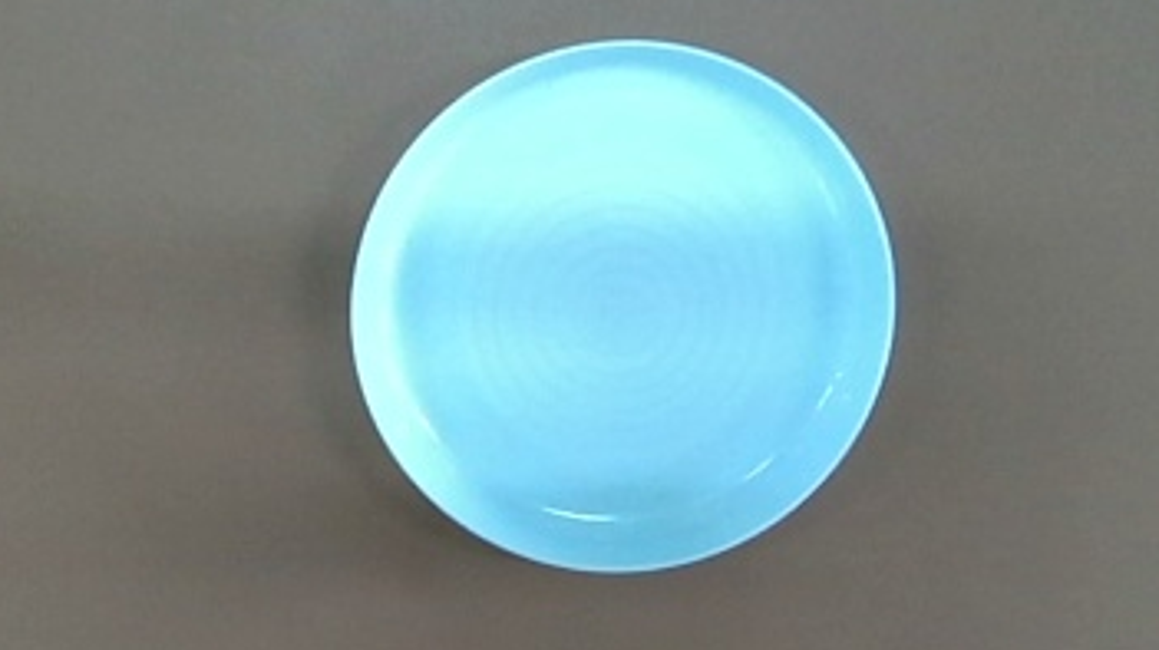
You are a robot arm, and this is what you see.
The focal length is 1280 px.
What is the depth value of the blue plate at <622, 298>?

446 millimeters.

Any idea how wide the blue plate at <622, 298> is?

Looks like 186 millimeters.

